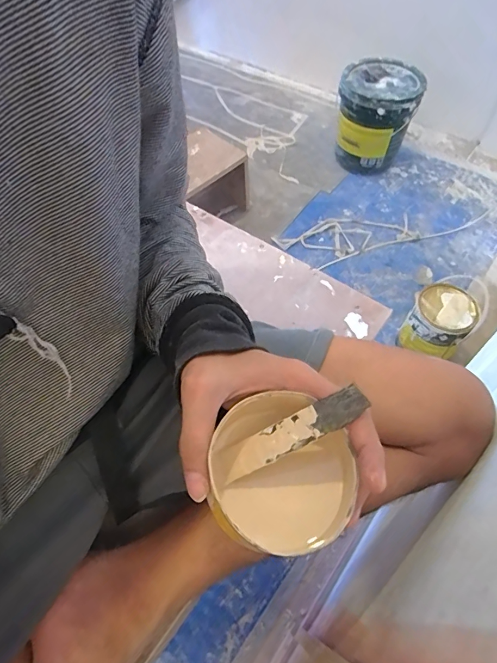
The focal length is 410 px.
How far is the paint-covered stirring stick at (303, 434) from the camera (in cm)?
23.9
